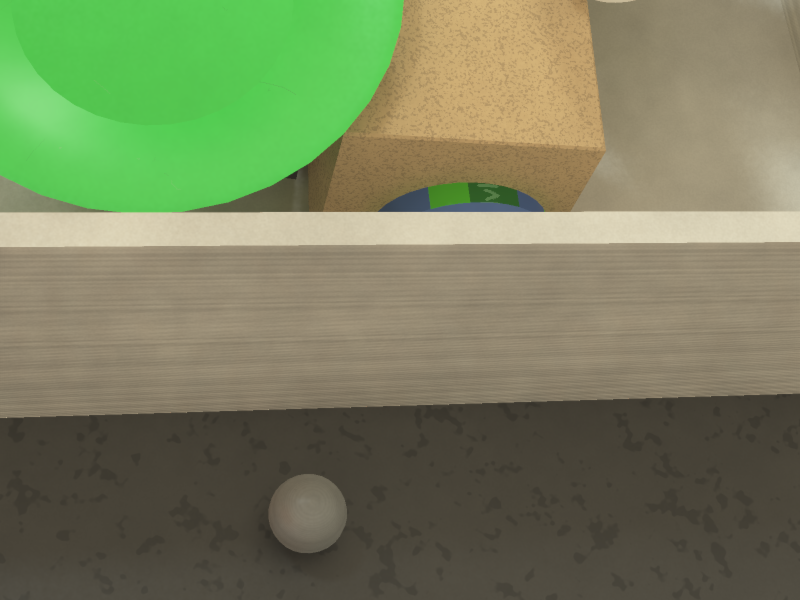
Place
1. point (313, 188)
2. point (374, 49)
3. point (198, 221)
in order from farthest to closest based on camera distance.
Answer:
point (313, 188)
point (374, 49)
point (198, 221)

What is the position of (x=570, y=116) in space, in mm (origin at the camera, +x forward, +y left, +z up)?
(442, -54, 58)

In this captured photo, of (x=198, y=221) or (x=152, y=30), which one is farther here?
(x=152, y=30)

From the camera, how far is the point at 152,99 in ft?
1.402

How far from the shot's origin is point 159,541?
449 mm

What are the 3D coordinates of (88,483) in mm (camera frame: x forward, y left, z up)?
(453, 101, -59)

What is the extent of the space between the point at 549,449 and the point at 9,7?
0.756ft

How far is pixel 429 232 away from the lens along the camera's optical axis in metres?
0.377

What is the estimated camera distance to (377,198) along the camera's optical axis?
46.1cm

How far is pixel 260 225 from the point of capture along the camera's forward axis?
0.369 metres

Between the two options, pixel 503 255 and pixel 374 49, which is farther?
pixel 374 49

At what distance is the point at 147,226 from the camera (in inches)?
14.29

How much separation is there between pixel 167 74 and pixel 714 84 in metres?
0.242

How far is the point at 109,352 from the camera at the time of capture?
0.419 m

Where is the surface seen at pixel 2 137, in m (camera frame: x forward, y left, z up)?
(0.408, 0.116, 0.047)

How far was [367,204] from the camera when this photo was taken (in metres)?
0.464

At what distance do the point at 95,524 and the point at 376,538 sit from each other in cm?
9.1

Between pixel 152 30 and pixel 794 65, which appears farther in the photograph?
pixel 794 65

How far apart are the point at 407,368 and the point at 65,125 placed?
13.1 centimetres

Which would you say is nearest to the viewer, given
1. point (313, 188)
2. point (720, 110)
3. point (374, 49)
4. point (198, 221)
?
point (198, 221)

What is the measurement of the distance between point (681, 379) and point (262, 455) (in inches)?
5.82

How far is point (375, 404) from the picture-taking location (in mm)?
481

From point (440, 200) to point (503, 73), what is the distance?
45 mm
